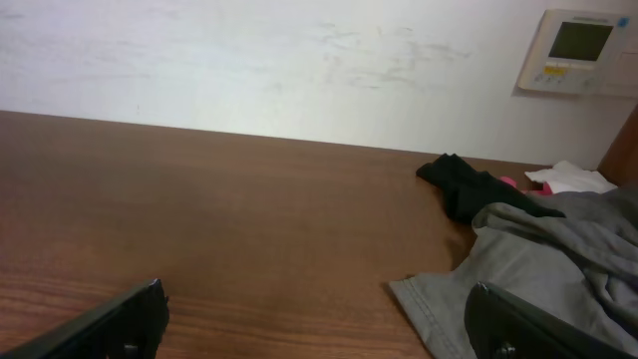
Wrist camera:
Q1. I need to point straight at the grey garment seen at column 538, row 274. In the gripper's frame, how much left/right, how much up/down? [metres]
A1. right: 0.204 metres, down: 0.132 metres

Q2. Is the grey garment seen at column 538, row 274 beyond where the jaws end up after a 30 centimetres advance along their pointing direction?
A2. nope

